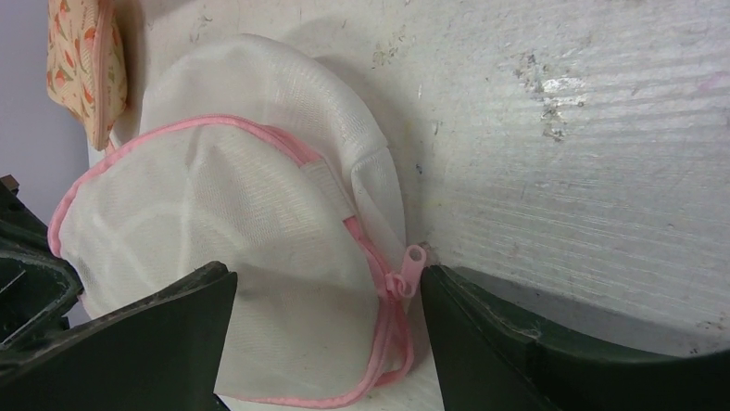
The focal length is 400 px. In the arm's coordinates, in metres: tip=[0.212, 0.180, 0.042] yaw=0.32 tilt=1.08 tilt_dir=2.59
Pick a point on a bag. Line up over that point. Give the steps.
Bag: at (251, 233)
Spot straight below the gripper: (326, 271)
Gap right in the image: about -0.015 m
Gap up in the image: about 0.015 m
Image right, in the arm's axes = (cos(yaw), sin(yaw)) = (cos(0.32), sin(0.32)) = (0.949, 0.315)
Image up, in the arm's axes = (-sin(yaw), cos(yaw)) = (-0.315, 0.949)
Move = gap right * image right + gap up * image up = -0.015 * (0.949, 0.315) + 0.015 * (-0.315, 0.949) = (-0.019, 0.010) m
Target = tip + move = (0.212, 0.180) + (-0.019, 0.010) = (0.193, 0.190) m
Distance to move = sqrt((-0.019)^2 + 0.010^2) = 0.021 m
Lined up to begin with (within 0.02 m)? 0.021 >= 0.02, so no
